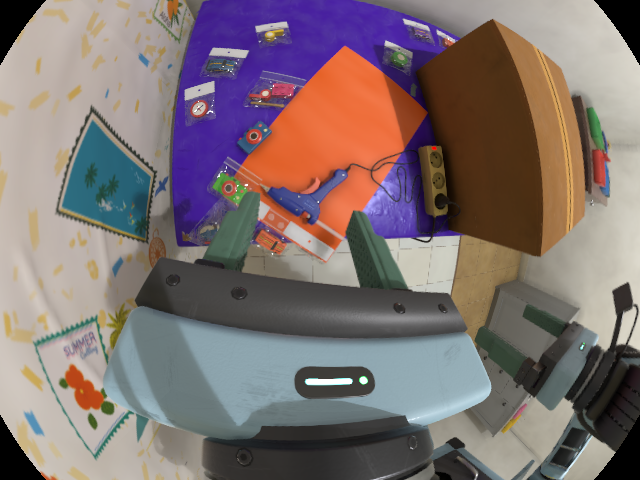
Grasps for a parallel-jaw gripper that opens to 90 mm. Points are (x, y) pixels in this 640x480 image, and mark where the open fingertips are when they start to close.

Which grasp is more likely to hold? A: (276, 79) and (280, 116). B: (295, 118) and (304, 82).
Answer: A

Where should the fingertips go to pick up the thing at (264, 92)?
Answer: [[275, 81], [276, 114]]

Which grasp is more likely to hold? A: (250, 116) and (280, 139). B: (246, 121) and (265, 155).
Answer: A

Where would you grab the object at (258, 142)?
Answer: [[239, 154], [270, 122]]

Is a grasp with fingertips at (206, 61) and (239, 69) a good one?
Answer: Yes

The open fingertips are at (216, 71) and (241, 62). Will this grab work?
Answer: No

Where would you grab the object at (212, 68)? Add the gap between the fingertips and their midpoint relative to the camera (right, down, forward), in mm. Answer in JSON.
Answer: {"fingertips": [[220, 77], [225, 57]], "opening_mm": 51, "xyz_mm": [-196, -348, 315]}

